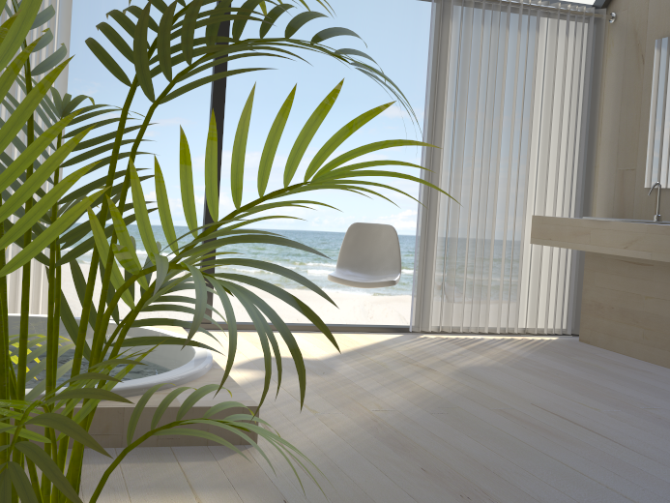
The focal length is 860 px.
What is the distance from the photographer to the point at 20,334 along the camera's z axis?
42.9 inches

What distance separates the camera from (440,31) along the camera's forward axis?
201 inches

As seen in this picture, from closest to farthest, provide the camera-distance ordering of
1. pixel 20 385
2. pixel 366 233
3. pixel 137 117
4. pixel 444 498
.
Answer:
1. pixel 20 385
2. pixel 444 498
3. pixel 366 233
4. pixel 137 117

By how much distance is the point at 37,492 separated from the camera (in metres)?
1.08

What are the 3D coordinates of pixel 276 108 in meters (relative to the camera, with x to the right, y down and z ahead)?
(-1.04, -2.56, 15.20)

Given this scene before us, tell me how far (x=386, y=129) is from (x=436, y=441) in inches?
505

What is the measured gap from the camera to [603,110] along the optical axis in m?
5.57

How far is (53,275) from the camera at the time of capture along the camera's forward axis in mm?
1162

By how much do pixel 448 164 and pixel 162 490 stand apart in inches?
132

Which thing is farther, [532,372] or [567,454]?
[532,372]

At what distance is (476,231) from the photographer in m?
5.29

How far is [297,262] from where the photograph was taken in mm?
15461

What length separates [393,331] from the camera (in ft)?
17.3

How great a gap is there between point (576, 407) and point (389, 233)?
5.16 feet

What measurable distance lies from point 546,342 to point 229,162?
413 inches

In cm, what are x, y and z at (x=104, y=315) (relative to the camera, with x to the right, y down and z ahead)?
(-27, 8, 100)

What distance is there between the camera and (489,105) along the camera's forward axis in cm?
527

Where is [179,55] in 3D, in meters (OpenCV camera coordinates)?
(-0.21, -0.26, 1.14)

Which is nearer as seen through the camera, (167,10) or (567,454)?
(167,10)

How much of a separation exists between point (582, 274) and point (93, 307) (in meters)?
4.72

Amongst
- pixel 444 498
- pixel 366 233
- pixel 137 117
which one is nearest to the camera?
pixel 444 498

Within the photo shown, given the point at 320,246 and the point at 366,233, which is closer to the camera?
the point at 366,233

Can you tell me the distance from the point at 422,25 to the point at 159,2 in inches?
579
